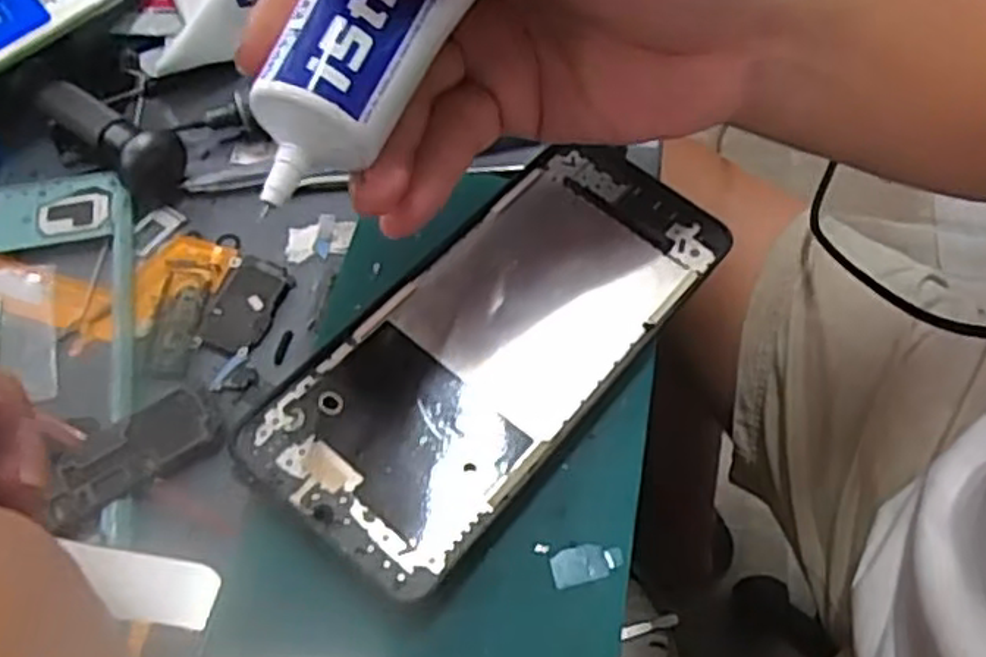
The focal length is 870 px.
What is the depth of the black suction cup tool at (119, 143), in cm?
31.8
